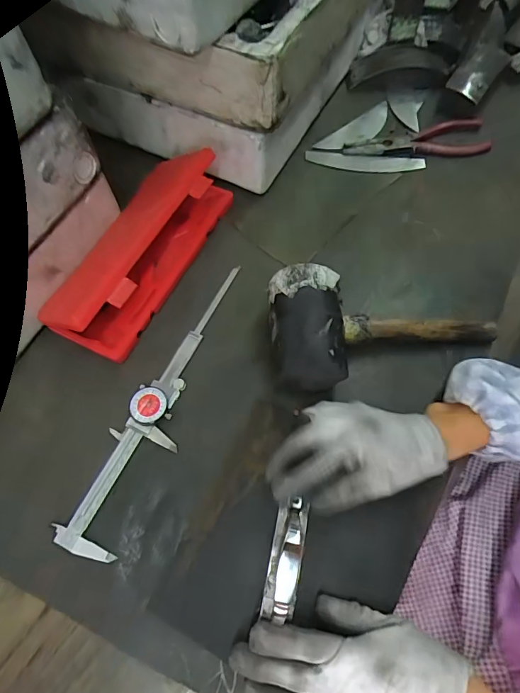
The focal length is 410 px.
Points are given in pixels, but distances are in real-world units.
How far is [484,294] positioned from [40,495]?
508 millimetres

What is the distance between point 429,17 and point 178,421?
0.704 metres

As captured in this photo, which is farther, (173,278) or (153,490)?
(173,278)

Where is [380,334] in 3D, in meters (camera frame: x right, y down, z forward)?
(0.121, -0.012, 0.415)

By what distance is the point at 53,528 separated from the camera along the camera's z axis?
374 millimetres

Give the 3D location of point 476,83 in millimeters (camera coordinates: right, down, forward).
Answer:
(299, -364, 572)

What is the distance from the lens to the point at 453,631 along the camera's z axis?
0.443m

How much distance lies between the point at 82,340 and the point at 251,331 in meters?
0.180

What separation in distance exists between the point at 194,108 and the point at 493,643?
2.017 ft

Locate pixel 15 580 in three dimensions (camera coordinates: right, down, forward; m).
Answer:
(-0.212, 0.203, 0.359)

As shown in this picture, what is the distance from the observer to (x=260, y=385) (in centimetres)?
42.8

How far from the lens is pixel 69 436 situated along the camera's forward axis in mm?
413

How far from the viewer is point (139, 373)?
1.419ft

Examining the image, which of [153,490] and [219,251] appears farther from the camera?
[219,251]

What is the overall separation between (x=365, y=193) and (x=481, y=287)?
0.188 m

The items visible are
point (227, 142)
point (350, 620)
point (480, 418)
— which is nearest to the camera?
point (350, 620)

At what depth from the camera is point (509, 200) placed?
1.750 feet

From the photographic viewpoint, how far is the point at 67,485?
15.48 inches

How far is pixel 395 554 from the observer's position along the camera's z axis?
14.39 inches

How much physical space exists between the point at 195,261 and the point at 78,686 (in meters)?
0.408

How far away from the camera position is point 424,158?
56.2cm

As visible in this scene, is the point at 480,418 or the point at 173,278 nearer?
the point at 480,418

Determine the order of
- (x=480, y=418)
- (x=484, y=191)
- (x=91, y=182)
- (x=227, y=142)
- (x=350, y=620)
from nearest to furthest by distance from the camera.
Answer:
(x=350, y=620) < (x=480, y=418) < (x=91, y=182) < (x=227, y=142) < (x=484, y=191)
